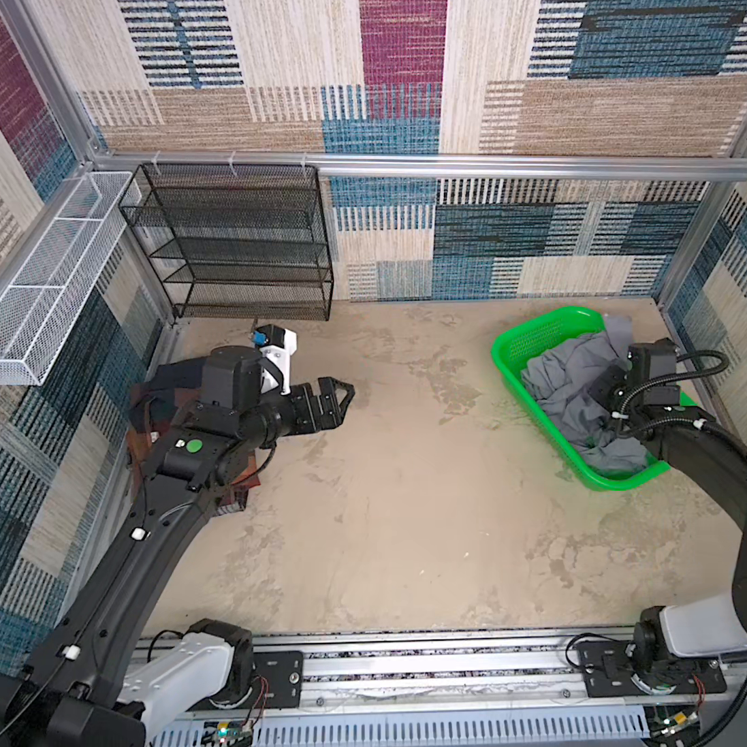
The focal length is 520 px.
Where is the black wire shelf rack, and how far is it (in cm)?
(269, 257), 116.8 cm
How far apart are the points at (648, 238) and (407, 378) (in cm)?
62.4
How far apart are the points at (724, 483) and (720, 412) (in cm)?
62.5
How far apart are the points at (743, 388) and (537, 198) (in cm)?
55.0
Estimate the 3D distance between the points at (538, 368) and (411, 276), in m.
0.385
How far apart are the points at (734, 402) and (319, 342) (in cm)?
87.2
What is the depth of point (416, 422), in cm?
102.7
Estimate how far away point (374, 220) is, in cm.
110.2
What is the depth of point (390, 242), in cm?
114.7
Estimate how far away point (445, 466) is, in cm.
95.9
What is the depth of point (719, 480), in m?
0.552
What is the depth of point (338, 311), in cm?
123.0
